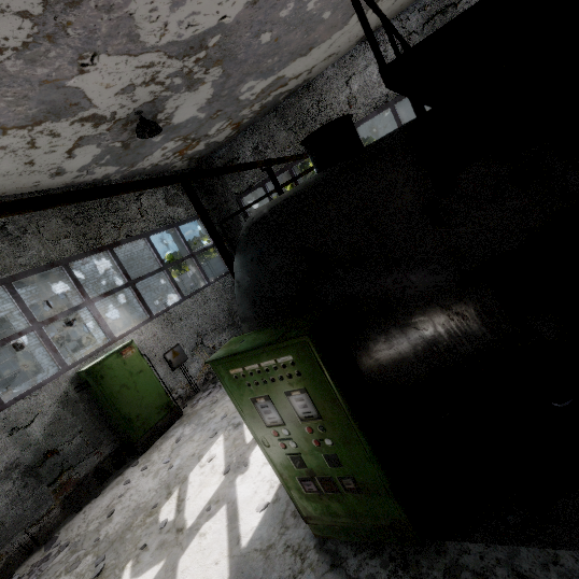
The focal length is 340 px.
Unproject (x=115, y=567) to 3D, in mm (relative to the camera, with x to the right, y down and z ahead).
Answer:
(-2555, 4123, 5453)

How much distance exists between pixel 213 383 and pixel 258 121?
29.2ft

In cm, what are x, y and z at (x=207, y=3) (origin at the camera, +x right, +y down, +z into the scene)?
(-127, -448, 533)

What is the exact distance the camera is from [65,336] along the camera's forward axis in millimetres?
36272

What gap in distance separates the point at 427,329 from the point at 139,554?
5535 millimetres

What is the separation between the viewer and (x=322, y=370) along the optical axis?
299 centimetres

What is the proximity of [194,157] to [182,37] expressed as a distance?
22.7ft

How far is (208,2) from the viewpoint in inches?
209

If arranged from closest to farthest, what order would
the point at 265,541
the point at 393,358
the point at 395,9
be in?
1. the point at 393,358
2. the point at 265,541
3. the point at 395,9

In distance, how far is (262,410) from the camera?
357 cm

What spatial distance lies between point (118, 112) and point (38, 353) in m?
28.2

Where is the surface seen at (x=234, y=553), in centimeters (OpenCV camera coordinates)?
(-68, 331, 450)

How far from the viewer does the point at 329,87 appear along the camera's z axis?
34.0ft

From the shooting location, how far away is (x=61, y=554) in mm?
6531

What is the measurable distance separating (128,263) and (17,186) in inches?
1188

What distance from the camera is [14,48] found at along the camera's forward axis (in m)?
4.60

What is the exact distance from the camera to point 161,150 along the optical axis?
10385 mm

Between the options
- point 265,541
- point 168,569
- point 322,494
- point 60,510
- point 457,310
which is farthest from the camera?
point 60,510

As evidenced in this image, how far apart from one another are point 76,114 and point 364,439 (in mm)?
7478

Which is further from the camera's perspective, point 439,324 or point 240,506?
point 240,506

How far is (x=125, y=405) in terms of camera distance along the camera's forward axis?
8769 millimetres

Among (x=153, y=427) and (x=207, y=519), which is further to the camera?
(x=153, y=427)

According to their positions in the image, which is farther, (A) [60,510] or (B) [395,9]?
(B) [395,9]
